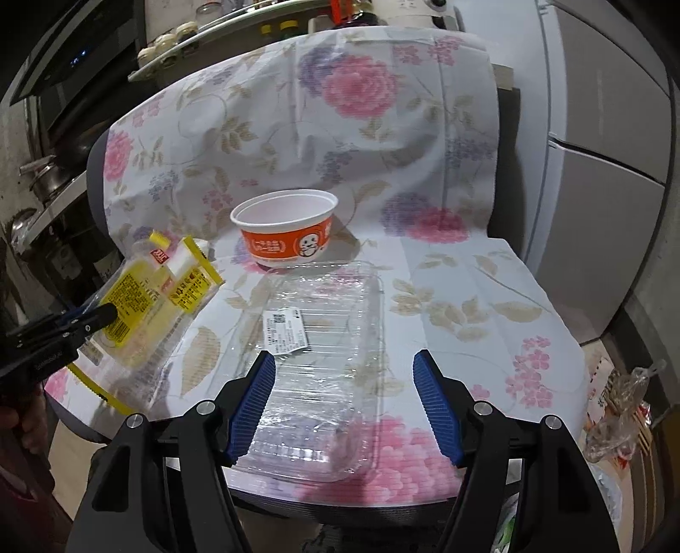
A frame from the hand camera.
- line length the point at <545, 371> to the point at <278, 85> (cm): 47.8
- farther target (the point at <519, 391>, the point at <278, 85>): point at <278, 85>
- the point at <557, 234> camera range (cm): 35.6
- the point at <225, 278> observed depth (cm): 34.1
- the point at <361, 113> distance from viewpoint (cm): 31.2
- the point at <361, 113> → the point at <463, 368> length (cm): 34.5
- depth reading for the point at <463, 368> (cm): 19.2
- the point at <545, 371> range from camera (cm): 16.3
